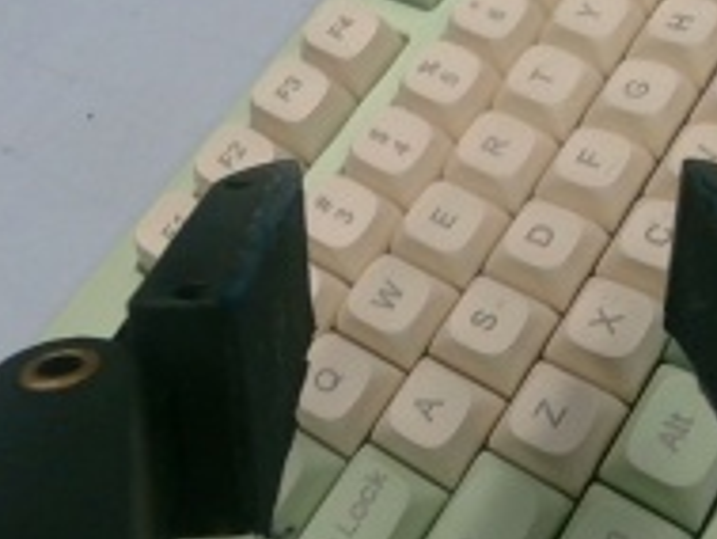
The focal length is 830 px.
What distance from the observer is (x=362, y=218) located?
0.160 meters

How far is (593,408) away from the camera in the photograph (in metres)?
0.130

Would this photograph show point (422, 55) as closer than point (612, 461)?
No

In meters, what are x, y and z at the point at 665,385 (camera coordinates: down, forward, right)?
(0.019, 0.129, 0.050)

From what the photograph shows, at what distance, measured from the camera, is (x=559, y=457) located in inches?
5.04

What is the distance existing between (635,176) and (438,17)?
0.210ft

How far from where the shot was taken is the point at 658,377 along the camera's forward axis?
0.132 m

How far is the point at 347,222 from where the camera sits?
0.161 m

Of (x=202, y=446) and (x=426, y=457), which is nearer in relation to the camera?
(x=202, y=446)

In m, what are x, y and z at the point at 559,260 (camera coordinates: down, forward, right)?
(-0.002, 0.145, 0.036)

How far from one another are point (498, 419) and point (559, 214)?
3.9 cm

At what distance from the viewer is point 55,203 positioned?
0.244m

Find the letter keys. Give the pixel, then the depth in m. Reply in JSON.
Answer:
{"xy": [479, 271], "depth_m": 0.156}

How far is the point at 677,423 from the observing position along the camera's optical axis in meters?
0.125

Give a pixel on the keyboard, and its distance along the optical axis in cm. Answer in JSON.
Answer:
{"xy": [555, 70], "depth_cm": 16.6}

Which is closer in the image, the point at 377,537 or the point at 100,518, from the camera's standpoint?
the point at 100,518

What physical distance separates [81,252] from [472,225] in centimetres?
12.2

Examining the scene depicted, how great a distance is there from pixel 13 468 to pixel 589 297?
10.0 centimetres

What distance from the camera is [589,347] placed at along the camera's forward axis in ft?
0.442
